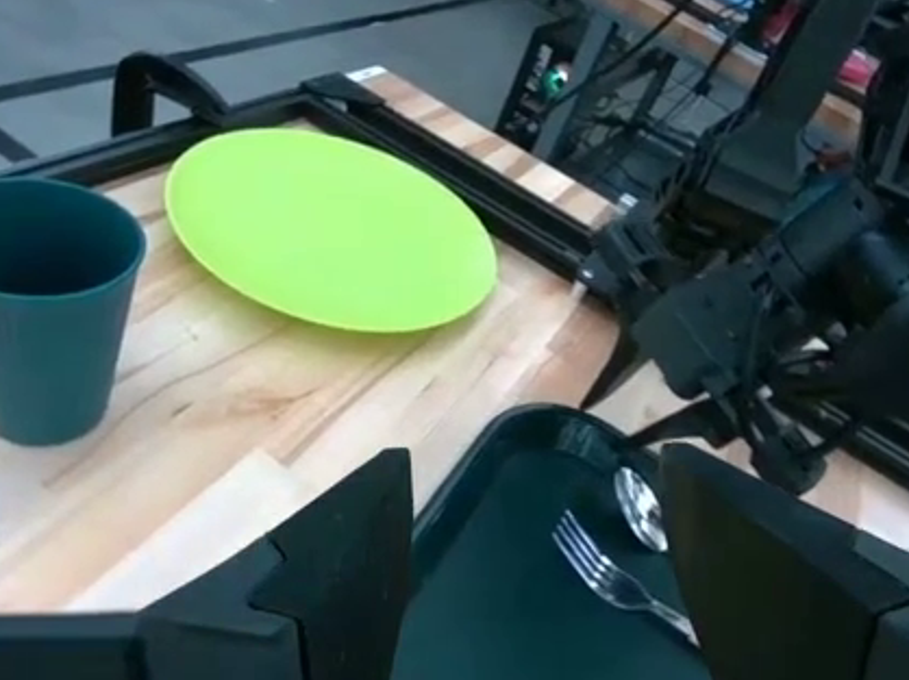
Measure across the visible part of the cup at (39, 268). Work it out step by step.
Real size ≈ 12.0 cm
Opposite edges: (4, 178), (99, 420)
Apparent size = √((99 - 4)² + (420 - 178)²) = 260 px
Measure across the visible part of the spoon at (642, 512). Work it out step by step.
Real size ≈ 5.7 cm
Opposite edges: (620, 468), (662, 551)
Apparent size = √((662 - 620)² + (551 - 468)²) = 93 px
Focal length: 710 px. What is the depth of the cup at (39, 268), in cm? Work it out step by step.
Distance from the camera = focal length · real size / apparent size = 710 · 12.0 / 260 = 32.8 cm
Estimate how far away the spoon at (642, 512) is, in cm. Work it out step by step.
Distance from the camera = focal length · real size / apparent size = 710 · 5.7 / 93 = 43.5 cm
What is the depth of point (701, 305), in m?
0.34
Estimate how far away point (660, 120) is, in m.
3.04
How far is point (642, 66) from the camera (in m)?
2.67
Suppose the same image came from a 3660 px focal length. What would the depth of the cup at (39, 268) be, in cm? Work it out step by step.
Distance from the camera = focal length · real size / apparent size = 3660 · 12.0 / 260 = 168.9 cm
